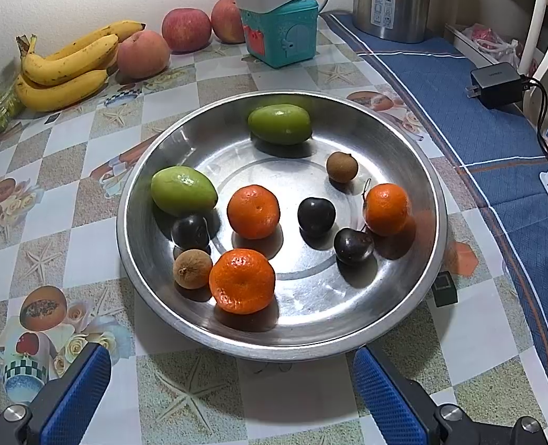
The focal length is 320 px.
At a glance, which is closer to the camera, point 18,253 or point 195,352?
point 195,352

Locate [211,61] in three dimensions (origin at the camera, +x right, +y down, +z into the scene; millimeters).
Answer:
(-76, -219, 389)

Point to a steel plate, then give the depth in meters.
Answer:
[414,171], 0.230 meters

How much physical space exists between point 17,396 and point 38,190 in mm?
218

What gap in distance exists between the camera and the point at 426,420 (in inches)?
2.59

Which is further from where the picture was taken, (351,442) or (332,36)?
(332,36)

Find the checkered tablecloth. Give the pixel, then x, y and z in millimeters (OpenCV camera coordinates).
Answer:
(178,400), at (-55, 107, 166)

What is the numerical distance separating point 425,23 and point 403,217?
1.391 feet

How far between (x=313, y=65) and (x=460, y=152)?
20.5 cm

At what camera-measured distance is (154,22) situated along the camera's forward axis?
42.4 centimetres

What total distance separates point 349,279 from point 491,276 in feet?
0.389

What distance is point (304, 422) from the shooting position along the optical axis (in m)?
0.158

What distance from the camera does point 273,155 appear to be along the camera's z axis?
0.278 meters

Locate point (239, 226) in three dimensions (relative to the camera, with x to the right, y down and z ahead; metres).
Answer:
(-0.023, 0.003, 0.212)

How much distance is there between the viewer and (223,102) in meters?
0.276

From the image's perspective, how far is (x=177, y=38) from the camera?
1.280 ft

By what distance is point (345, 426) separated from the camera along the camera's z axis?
6.07 inches

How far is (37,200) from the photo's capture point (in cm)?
26.9

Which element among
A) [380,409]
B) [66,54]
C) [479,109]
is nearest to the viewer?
[380,409]
